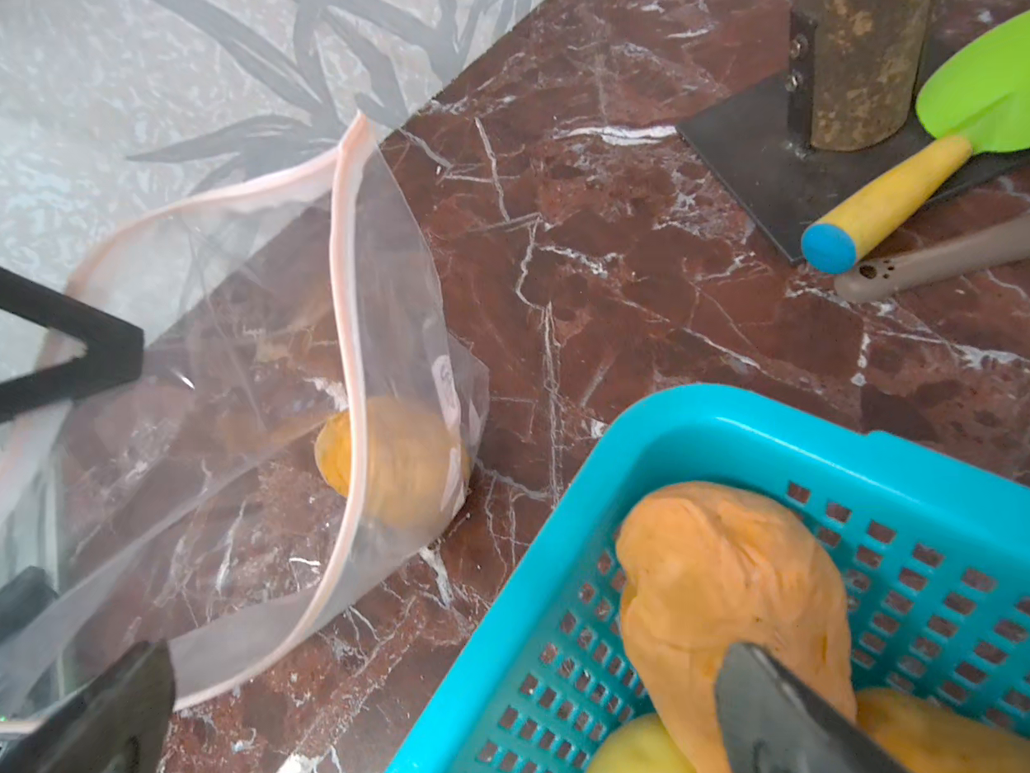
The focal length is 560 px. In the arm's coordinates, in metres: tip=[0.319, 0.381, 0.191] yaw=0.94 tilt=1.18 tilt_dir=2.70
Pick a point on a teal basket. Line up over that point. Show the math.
Teal basket: at (1027, 615)
Spot straight below the gripper: (600, 747)
Gap right in the picture ~ 0.118 m
Gap up in the picture ~ 0.020 m
Picture right, in the arm's axes = (cos(yaw), sin(yaw)) = (cos(0.94), sin(0.94)) = (0.590, 0.808)
Picture up, in the arm's axes = (-sin(yaw), cos(yaw)) = (-0.808, 0.590)
Move = gap right * picture right + gap up * picture up = 0.118 * (0.590, 0.808) + 0.020 * (-0.808, 0.590) = (0.053, 0.107) m
New position = tip + move = (0.319, 0.381) + (0.053, 0.107) = (0.372, 0.488) m
Distance to move = sqrt(0.053**2 + 0.107**2) = 0.119 m
Lined up to begin with (within 0.02 m)? 0.119 >= 0.02, so no
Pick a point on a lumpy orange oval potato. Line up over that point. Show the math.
Lumpy orange oval potato: at (731, 573)
Spot straight below the gripper: (600, 747)
Gap right in the picture ~ 0.052 m
Gap up in the picture ~ 0.031 m
Picture right, in the arm's axes = (cos(yaw), sin(yaw)) = (cos(0.94), sin(0.94)) = (0.590, 0.808)
Picture up, in the arm's axes = (-sin(yaw), cos(yaw)) = (-0.808, 0.590)
Move = gap right * picture right + gap up * picture up = 0.052 * (0.590, 0.808) + 0.031 * (-0.808, 0.590) = (0.006, 0.060) m
New position = tip + move = (0.319, 0.381) + (0.006, 0.060) = (0.325, 0.441) m
Distance to move = sqrt(0.006**2 + 0.060**2) = 0.060 m
Lined up to begin with (within 0.02 m)? 0.060 >= 0.02, so no
